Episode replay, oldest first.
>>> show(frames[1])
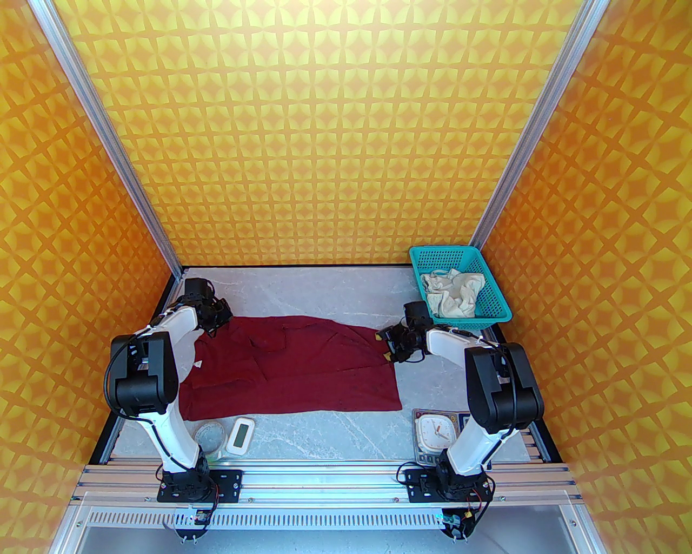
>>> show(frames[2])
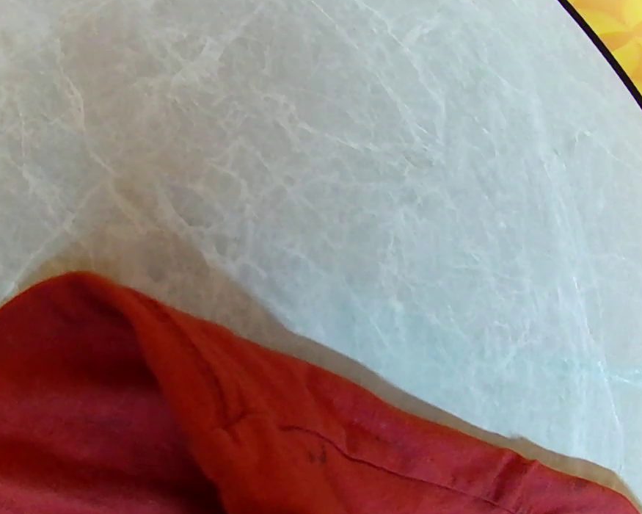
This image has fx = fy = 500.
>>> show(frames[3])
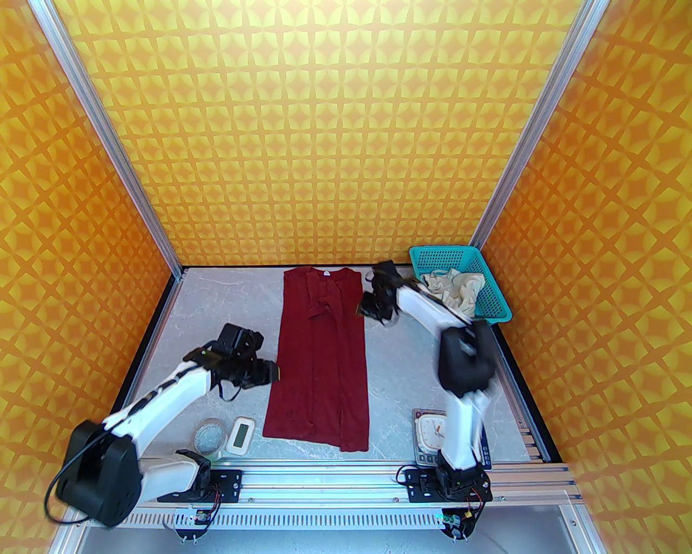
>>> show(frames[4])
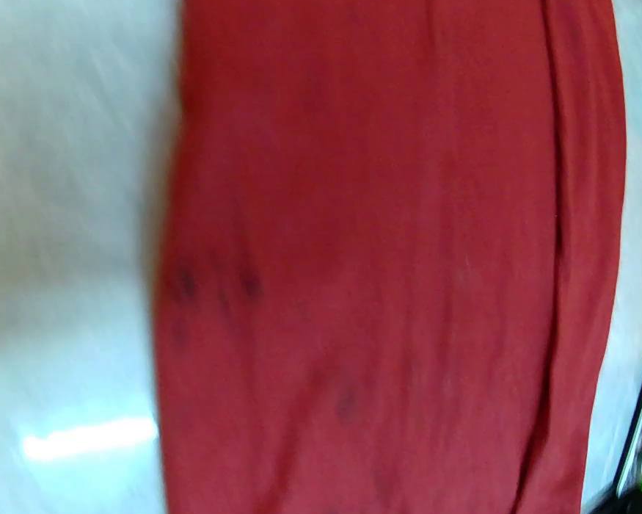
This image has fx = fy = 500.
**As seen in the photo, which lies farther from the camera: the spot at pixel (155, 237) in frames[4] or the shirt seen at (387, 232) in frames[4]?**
The shirt seen at (387, 232) in frames[4]

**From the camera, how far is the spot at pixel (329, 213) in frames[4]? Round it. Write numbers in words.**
Seven inches

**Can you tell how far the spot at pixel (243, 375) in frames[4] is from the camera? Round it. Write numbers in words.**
Six inches

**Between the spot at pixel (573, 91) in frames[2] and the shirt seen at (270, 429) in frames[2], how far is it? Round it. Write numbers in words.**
Ten inches

